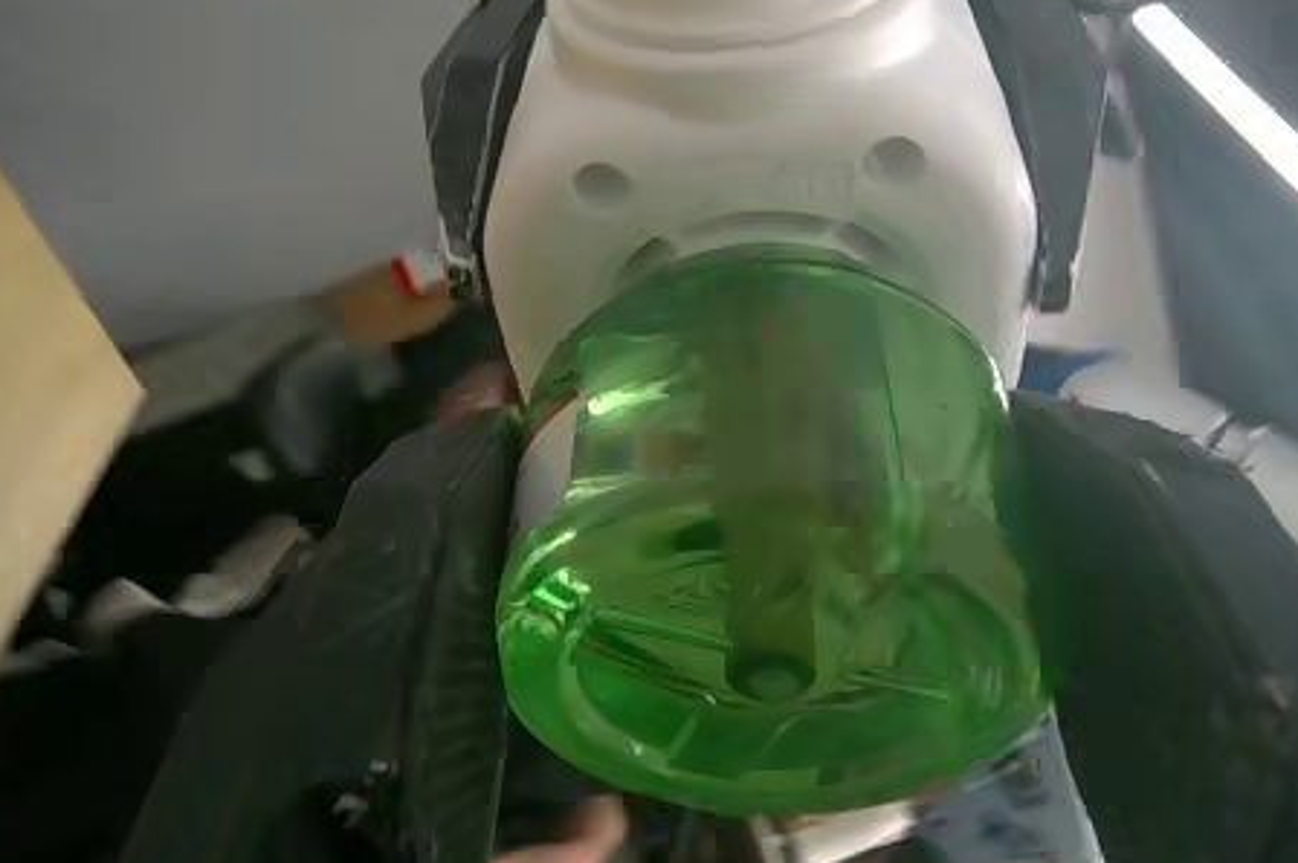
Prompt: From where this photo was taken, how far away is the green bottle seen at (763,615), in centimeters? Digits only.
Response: 8.1

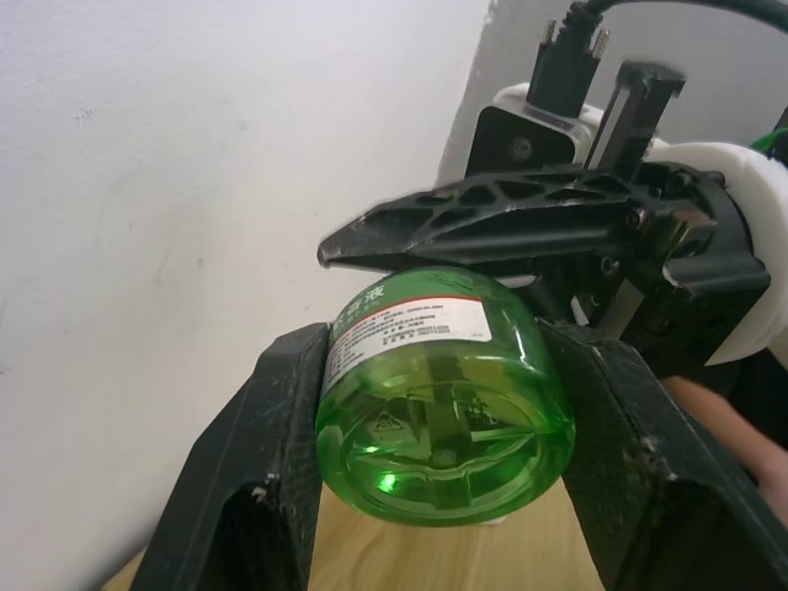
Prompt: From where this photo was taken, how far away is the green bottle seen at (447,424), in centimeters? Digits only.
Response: 7.7

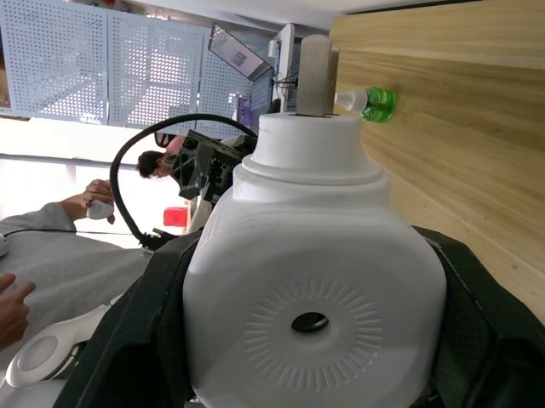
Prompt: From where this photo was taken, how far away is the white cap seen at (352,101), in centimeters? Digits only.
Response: 42.4

